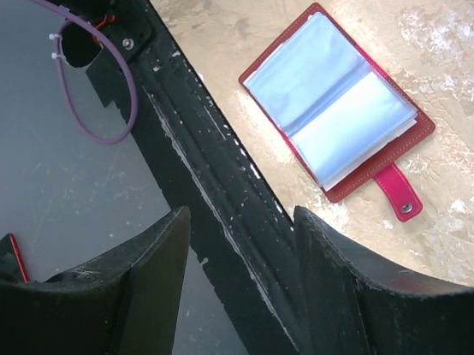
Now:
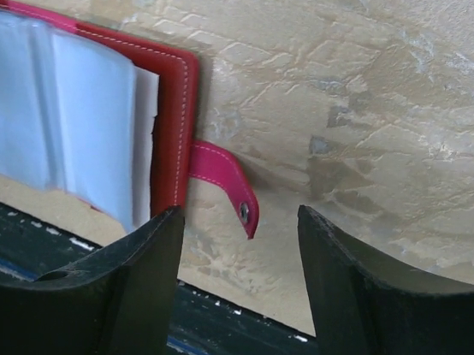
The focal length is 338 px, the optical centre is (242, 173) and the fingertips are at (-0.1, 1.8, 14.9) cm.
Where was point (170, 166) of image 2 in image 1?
[373, 164]
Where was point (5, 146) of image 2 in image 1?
[283, 94]
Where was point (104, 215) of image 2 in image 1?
[296, 165]
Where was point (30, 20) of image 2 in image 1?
[365, 58]
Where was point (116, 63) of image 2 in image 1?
[402, 104]
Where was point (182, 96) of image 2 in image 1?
[414, 138]
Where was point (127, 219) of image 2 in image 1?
[324, 178]
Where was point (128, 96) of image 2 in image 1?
[398, 121]
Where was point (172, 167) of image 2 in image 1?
[373, 165]
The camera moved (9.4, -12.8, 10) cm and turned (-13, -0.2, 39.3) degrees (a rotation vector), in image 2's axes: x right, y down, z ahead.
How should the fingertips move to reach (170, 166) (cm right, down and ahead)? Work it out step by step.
In image 1: (373, 164)
Lens distortion: small
Without the rotation = (373, 164) rotated by (13, 0.2, -39.3) degrees = (318, 3)
Parallax in y = 3 - 166 = -163 px
Pixels from centre = 3 - 173 = -170 px
Depth = (focal length * move down - pixels from centre * move ahead) / parallax = (338 * (-12.8) - (-170) * 10) / (-163) = (-4326.4 - (-1700)) / (-163) = -2626.4 / (-163) = 16.1 cm
Right of the camera = (x - centre x) * depth / focal length = (170 - 242) * 16.1 / 338 = -3.4 cm
Down from the camera = (y - centre y) * depth / focal length = (166 - 173) * 16.1 / 338 = -0.3 cm
From the fingertips = (right, down, depth) - fingertips = (-3.4, -0.3, 16.1) - (-0.1, 1.8, 14.9) = (-3.3, -2.1, 1.2) cm
Is that point where the fingertips would close? no
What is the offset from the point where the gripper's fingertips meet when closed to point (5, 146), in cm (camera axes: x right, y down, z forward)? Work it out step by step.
In image 1: (283, 94)
Lens distortion: small
Without the rotation = (283, 94) rotated by (13, 0.2, -39.3) degrees = (196, 3)
Parallax in x = 196 - 5 = 191 px
Pixels from centre = 196 - 242 = -46 px
Depth = (focal length * move right - pixels from centre * move ahead) / parallax = (338 * 9.4 - (-46) * 10) / 191 = (3177.2 - (-460)) / 191 = 3637.2 / 191 = 19.0 cm
Right of the camera ~ -13.5 cm
Down from the camera ~ -1.6 cm
From the fingertips = (right, down, depth) - fingertips = (-13.5, -1.6, 19.0) - (-0.1, 1.8, 14.9) = (-13.4, -3.4, 4.1) cm
Is that point where the fingertips would close? no
